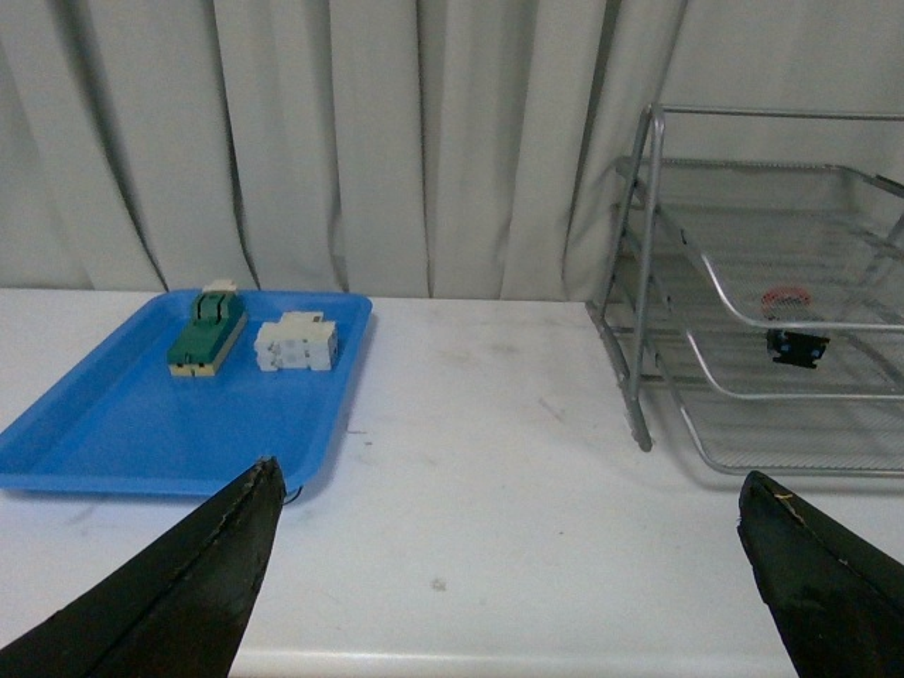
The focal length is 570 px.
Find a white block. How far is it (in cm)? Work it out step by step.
Location: (297, 342)
Endpoints: (254, 341), (336, 341)
Apparent size = 336 - 254 = 82 px
Actual size ≈ 8.1 cm
Distance from the camera = focal length * actual size / apparent size = 570 * 8.1 / 82 = 56.3 cm
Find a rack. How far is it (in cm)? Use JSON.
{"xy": [644, 283], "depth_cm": 49.4}
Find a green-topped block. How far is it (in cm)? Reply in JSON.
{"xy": [205, 332], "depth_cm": 59.1}
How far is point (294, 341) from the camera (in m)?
0.568
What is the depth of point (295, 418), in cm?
52.0
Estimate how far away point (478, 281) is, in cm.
72.0
